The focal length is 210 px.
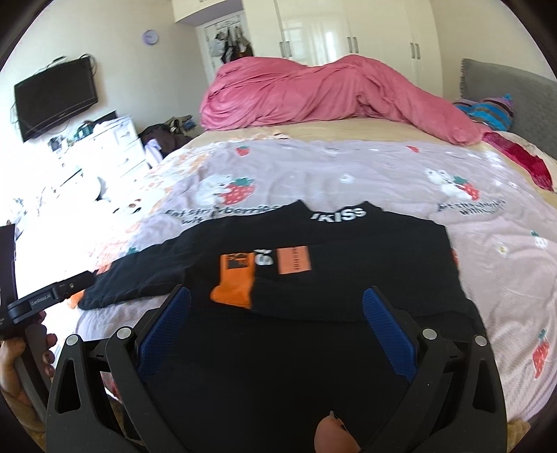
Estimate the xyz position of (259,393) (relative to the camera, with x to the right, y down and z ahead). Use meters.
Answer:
(-0.016, 0.156, 0.159)

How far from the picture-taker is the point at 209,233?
355 mm

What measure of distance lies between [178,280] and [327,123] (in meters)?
1.02

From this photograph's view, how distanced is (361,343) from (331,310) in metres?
0.05

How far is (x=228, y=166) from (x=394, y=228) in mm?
489

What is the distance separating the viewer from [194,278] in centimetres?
27.4

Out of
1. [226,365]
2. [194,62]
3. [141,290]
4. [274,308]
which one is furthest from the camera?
[194,62]

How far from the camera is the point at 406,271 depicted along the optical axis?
0.24m

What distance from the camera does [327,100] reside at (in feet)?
3.23

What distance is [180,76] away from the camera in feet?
6.85

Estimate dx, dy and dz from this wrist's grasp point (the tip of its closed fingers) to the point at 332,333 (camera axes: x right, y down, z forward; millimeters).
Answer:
(58, 73, 70)

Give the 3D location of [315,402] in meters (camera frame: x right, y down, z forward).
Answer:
(0.036, 0.159, 0.145)

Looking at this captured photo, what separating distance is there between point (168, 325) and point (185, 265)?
9.20 inches

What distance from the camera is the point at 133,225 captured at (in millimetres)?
467

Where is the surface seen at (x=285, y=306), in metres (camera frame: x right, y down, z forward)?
(0.010, 0.090, 0.235)

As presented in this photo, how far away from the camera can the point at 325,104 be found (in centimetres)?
99.7

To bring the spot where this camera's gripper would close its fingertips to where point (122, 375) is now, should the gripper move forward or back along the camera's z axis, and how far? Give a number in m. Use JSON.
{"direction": "back", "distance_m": 0.089}

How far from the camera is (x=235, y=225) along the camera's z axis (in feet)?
1.20

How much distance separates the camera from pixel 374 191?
408mm

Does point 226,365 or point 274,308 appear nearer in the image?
point 226,365

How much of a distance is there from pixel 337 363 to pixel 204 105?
155.9 centimetres

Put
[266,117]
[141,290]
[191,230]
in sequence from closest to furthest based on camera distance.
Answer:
[141,290] → [191,230] → [266,117]

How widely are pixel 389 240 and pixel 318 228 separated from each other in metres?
0.11

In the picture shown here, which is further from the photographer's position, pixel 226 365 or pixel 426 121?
pixel 426 121

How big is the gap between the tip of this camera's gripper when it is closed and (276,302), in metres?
0.12

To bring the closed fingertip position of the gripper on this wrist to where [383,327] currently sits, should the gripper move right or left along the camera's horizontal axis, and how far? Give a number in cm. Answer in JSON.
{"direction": "right", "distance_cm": 4.8}
